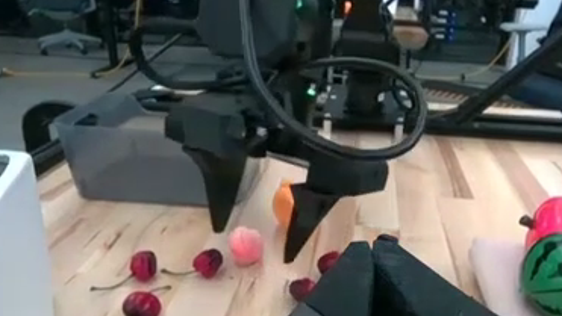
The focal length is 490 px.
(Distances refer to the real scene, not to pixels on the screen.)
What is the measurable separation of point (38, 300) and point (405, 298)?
0.739ft

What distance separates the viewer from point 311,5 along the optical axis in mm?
303

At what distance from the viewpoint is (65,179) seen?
1.837 ft

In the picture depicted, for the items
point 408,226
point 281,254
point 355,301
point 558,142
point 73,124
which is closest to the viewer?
point 355,301

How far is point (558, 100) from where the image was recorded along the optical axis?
2.047 meters

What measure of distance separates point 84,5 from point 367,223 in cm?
398.8

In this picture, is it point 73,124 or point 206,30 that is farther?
point 73,124

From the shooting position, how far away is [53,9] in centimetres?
397.3

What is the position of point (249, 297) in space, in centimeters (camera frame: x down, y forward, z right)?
(10.5, 37.0, -2.3)

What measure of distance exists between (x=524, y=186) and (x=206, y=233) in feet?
1.233

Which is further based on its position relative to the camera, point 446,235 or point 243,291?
point 446,235

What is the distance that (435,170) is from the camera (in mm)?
606

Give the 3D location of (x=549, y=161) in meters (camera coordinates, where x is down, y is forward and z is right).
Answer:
(0.004, 0.642, 0.368)

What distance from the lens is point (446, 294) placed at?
74 mm

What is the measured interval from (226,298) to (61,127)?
10.02 inches

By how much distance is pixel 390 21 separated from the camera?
2.205 feet

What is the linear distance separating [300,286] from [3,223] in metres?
0.212

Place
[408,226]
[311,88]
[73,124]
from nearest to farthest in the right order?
[311,88] < [408,226] < [73,124]

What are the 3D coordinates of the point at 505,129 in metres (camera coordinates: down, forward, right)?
(-0.043, 0.711, 0.337)

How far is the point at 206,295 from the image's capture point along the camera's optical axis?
372 mm

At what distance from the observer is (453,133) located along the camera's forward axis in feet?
2.387

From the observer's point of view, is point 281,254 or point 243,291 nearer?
point 243,291

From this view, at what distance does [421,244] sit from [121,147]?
30.3 centimetres
